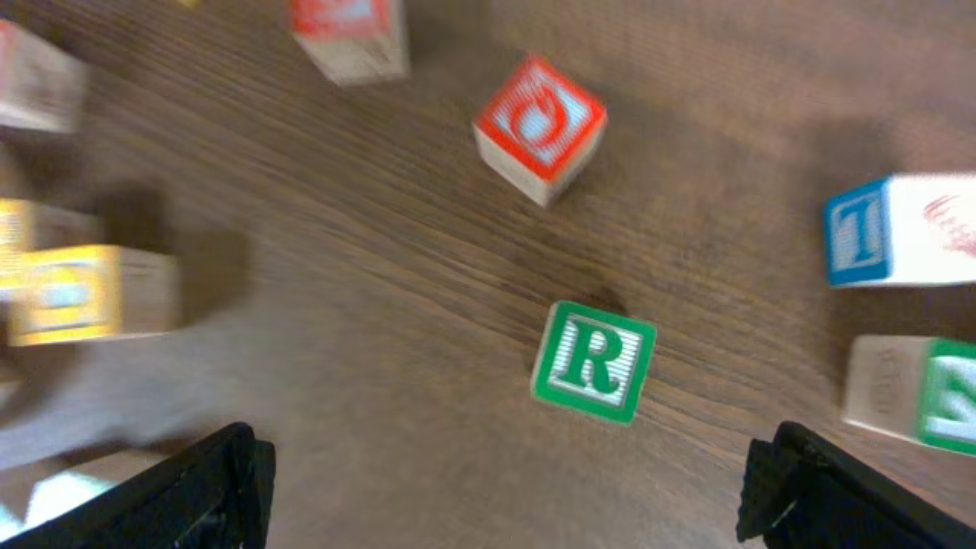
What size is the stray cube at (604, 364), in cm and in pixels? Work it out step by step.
Physical size ≈ 3.2 cm
Edges: (539, 347), (645, 376)
Size in the image = √((645 − 539)² + (376 − 347)²) = 110 px
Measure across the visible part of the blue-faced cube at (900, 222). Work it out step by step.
Physical size ≈ 3.3 cm
Edges: (900, 174), (900, 284)
Size in the image = 284 − 174 = 110 px
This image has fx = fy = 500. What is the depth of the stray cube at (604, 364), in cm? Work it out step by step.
Distance = focal length × physical size / size in the image = 500 × 3.2 / 110 = 14.5 cm
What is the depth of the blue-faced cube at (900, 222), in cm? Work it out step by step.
Distance = focal length × physical size / size in the image = 500 × 3.3 / 110 = 15.0 cm
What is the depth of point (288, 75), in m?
0.196
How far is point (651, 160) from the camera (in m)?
0.182
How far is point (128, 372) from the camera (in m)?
0.188
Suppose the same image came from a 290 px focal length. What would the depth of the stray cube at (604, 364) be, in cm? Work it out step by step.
Distance = focal length × physical size / size in the image = 290 × 3.2 / 110 = 8.4 cm
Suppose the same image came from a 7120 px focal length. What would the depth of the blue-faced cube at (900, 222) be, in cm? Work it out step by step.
Distance = focal length × physical size / size in the image = 7120 × 3.3 / 110 = 213.6 cm
